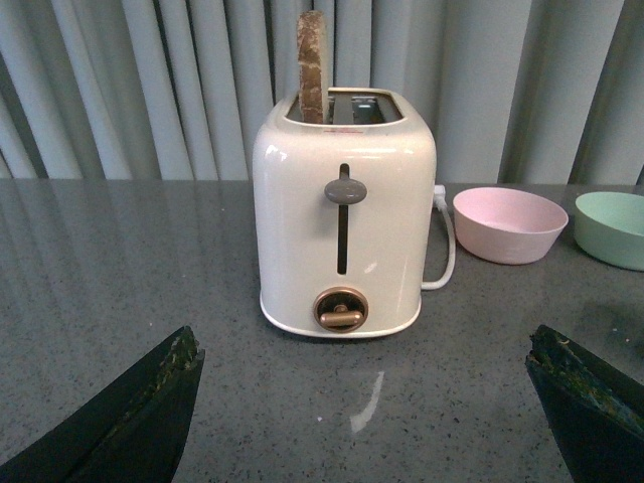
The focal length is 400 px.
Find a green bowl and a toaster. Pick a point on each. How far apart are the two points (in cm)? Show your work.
Green bowl: pixel (622, 247), depth ≈ 39.7 cm
Toaster: pixel (343, 186), depth ≈ 22.4 cm
Gap in the image plane ≈ 29.0 cm
Depth gap = 39.7 - 22.4 = 17.3 cm
Total distance = √(gap in the image plane² + depth gap²) = √(29.0² + 17.3²) = 33.8 cm
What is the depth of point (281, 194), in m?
0.251
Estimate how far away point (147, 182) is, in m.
0.627
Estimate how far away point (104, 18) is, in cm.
53.0
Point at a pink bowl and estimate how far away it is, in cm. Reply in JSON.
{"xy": [486, 228], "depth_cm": 39.5}
